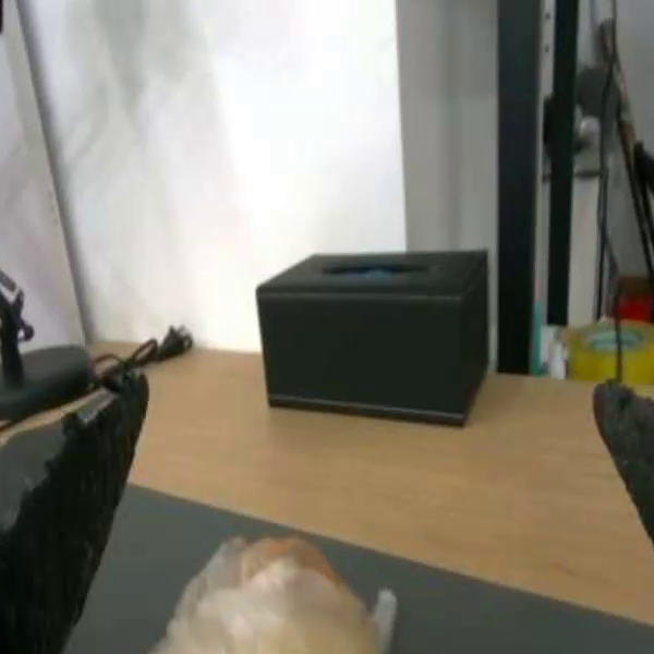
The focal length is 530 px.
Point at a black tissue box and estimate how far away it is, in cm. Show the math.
Location: (367, 334)
Endpoints: (263, 342), (487, 337)
Size in the image = sqrt((487 - 263)^2 + (342 - 337)^2) = 224 px
Real size ≈ 22.0 cm
Distance from the camera = focal length * real size / size in the image = 530 * 22.0 / 224 = 52.1 cm
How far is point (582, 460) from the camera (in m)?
0.41
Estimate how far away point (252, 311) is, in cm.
69.6
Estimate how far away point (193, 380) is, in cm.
64.1
